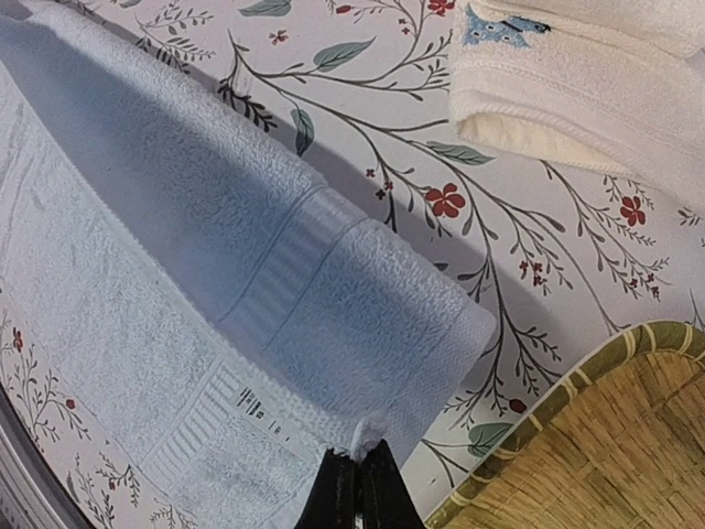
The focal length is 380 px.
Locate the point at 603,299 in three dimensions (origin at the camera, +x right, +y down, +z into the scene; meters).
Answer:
(0.109, 0.016, 0.139)

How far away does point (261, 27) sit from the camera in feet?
0.578

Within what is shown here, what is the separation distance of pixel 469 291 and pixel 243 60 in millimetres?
164

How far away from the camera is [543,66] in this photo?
0.128 m

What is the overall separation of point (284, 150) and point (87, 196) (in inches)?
5.43

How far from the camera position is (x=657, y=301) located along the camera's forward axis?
0.437 ft

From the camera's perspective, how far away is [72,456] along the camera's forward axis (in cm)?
19.0

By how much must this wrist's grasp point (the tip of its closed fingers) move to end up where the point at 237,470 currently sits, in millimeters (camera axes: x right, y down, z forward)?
(-60, 53, 71)

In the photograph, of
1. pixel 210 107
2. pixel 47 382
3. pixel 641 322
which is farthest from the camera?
pixel 47 382

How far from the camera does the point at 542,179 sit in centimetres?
14.7

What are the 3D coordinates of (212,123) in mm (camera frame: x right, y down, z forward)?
(-69, -67, 165)

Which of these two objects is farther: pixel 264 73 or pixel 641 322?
pixel 264 73

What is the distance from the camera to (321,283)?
154 mm

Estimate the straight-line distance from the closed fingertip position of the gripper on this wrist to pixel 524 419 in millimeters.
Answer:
59

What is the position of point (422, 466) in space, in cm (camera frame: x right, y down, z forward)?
(3.1, 9.1, 14.9)

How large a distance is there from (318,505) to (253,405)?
0.361ft

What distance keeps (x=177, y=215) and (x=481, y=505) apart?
0.615ft

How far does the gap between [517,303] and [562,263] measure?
0.087 ft

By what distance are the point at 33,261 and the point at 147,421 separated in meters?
0.148

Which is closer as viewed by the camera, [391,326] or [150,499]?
[391,326]

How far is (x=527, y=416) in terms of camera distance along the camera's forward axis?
0.363 ft

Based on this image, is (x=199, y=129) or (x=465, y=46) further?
(x=199, y=129)

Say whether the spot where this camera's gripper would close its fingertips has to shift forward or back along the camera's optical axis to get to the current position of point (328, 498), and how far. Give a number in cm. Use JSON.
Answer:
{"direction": "back", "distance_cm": 2.9}

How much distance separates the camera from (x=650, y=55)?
0.400 feet

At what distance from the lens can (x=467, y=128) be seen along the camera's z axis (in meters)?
0.134

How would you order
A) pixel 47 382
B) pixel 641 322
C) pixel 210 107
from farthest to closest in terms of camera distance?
pixel 47 382
pixel 210 107
pixel 641 322

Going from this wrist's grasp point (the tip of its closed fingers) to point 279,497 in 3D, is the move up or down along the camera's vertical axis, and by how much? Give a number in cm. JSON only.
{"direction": "down", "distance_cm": 6.4}
